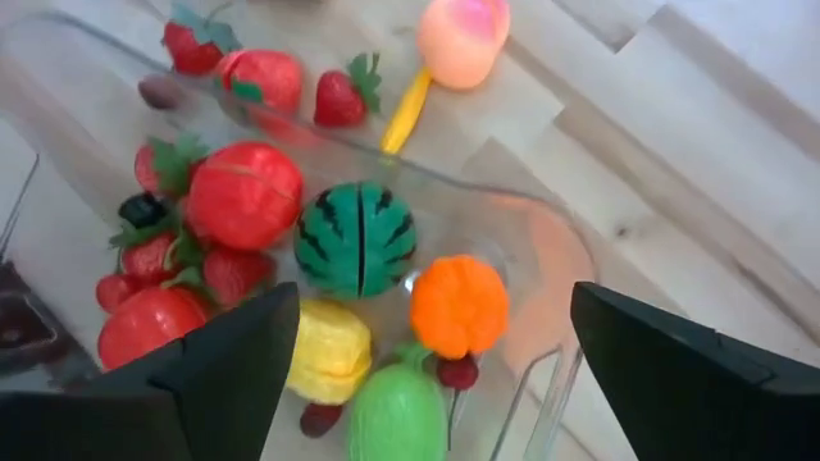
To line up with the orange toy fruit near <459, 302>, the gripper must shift right.
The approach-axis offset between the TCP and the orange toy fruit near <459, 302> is 8.2 centimetres.
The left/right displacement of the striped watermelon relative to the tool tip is 3.6 centimetres left.
